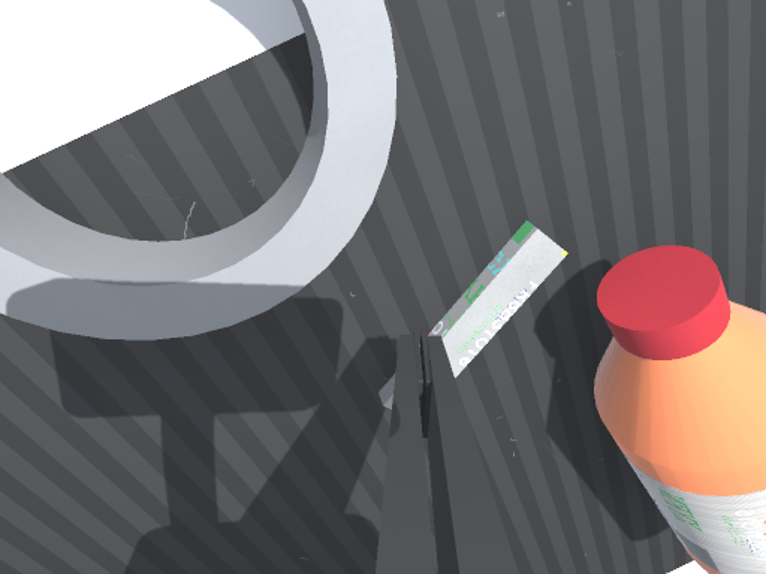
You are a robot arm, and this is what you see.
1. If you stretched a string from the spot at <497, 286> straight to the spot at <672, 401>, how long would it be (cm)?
5.7 cm.
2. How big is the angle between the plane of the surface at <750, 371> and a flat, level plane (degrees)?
36 deg.
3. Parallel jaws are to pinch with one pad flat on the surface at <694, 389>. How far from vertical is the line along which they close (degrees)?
40 deg.
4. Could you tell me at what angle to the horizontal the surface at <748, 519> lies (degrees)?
27 deg.
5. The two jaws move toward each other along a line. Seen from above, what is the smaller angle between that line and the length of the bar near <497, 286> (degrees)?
53 deg.
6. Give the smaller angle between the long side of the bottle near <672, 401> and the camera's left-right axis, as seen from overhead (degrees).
55 deg.
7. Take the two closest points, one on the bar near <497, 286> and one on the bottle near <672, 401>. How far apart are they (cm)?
1.2 cm.
